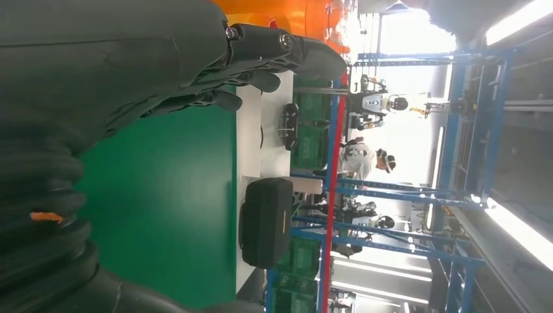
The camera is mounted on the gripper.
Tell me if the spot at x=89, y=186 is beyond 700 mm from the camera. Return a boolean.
false

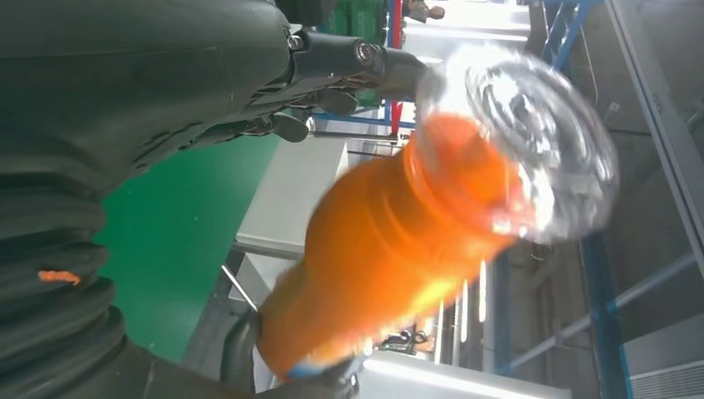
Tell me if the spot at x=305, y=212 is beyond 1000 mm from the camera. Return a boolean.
true

